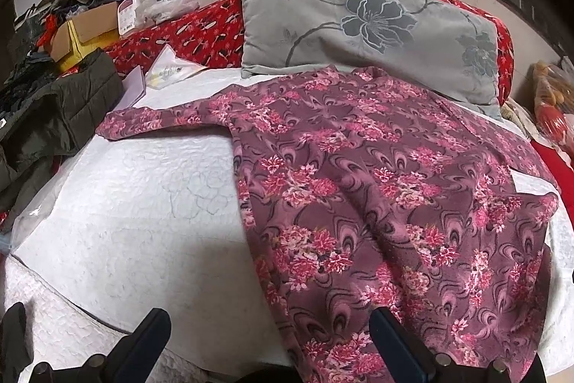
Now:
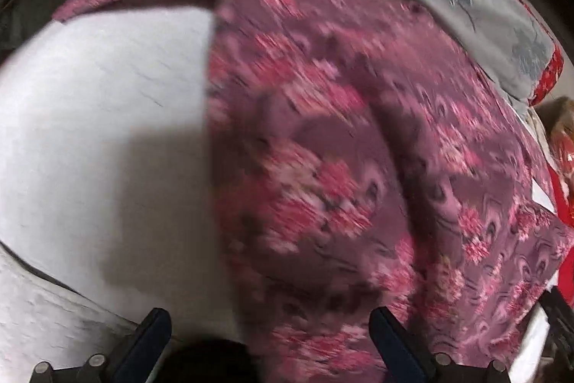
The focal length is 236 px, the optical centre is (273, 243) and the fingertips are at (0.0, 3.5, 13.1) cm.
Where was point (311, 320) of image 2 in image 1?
[328, 333]
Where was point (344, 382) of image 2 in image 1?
out of view
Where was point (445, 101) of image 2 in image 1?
[404, 154]
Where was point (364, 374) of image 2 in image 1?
[383, 376]
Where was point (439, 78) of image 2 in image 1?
[398, 134]
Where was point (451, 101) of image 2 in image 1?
[410, 150]
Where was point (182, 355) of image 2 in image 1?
[242, 380]
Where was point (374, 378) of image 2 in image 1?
[393, 381]
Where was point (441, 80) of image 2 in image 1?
[401, 135]
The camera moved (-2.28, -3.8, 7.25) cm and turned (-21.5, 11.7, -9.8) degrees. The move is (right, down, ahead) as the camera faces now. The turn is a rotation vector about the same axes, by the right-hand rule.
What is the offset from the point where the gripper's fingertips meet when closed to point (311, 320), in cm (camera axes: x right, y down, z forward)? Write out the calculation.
Match in image 1: (328, 333)
Lens distortion: small
Without the rotation = (328, 333) rotated by (21.5, -11.7, 9.8) degrees = (269, 243)
Shift in y = 243 - 320 = -77 px
Pixels from centre = 243 - 243 = 0 px
Depth = (focal length * move down - pixels from centre * move ahead) / shift = (236 * (-3.8) - 0 * 7.25) / (-77) = (-896.8 - 0) / (-77) = -896.8 / (-77) = 11.6 cm
Right of the camera ≈ 2.0 cm
Down from the camera ≈ 4.0 cm
Offset = (right, down, depth) - fingertips = (2.0, 4.0, 11.6) - (0.0, 3.5, 13.1) = (2.0, 0.5, -1.5) cm
Between the fingers? yes
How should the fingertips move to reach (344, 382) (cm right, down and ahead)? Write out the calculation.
Match in image 1: out of view, so can't triangulate
Estimated depth ≈ 13.8 cm
Right of the camera ≈ 4.9 cm
Down from the camera ≈ 9.6 cm
Offset = (right, down, depth) - fingertips = (4.9, 9.6, 13.8) - (0.0, 3.5, 13.1) = (4.9, 6.1, 0.7) cm
Between the fingers? no
